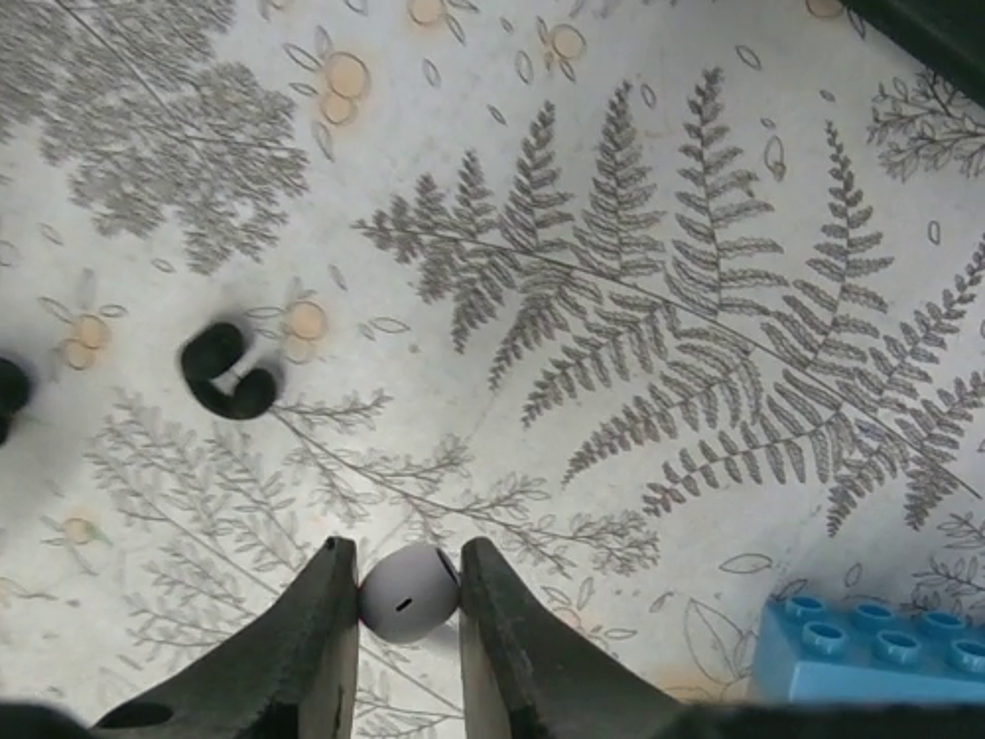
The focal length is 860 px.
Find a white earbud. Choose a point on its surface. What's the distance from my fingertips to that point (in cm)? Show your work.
Where the fingertips would meet: at (409, 554), depth ≈ 14.9 cm
White earbud: at (408, 588), depth ≈ 14.2 cm
Ahead = object depth − fingertip depth = 14.2 − 14.9 = -0.7 cm
Right of the fingertips ≈ 0.0 cm
Down from the fingertips ≈ 0.5 cm
Total distance = √(ahead² + right² + down²) = √((-0.7)² + 0.0² + 0.5²) = 0.9 cm
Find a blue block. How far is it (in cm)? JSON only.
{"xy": [861, 655], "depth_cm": 19.2}
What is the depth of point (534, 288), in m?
0.210
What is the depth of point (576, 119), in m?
0.199
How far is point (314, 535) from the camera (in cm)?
23.6
